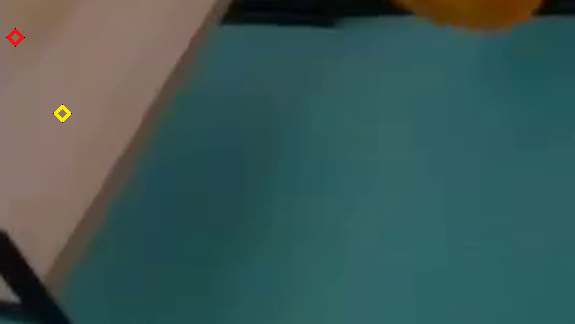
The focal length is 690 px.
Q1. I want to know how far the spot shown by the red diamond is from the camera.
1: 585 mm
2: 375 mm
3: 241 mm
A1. 2

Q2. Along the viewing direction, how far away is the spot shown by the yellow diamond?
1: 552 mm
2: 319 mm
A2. 2

